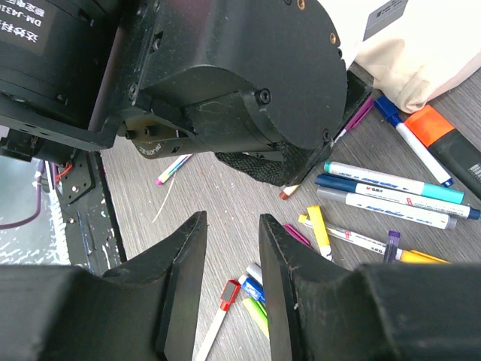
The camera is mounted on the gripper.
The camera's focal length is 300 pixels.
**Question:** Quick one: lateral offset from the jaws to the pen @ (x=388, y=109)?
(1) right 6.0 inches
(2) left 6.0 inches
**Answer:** (1)

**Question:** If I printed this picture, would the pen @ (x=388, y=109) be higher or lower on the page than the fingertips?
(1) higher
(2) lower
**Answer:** (1)

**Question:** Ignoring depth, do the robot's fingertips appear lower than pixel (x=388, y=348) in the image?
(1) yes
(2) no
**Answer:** (2)

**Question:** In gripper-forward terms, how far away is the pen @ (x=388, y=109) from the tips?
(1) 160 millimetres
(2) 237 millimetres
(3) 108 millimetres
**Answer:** (1)

